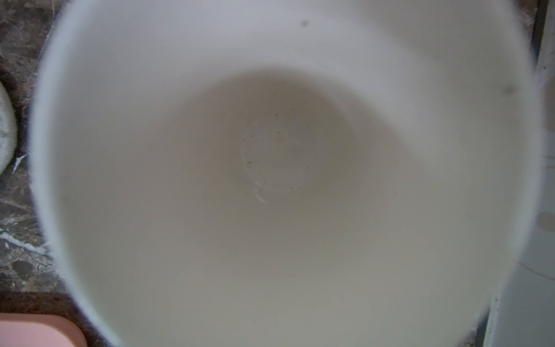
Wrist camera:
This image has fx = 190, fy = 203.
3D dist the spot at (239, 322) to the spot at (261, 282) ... 1.2 cm
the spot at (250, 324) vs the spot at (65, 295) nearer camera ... The spot at (250, 324)
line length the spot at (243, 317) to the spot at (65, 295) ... 21.7 cm
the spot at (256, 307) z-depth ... 7.0 cm
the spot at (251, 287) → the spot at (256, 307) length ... 1.7 cm
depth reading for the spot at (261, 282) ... 6.1 cm
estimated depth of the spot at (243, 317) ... 5.2 cm
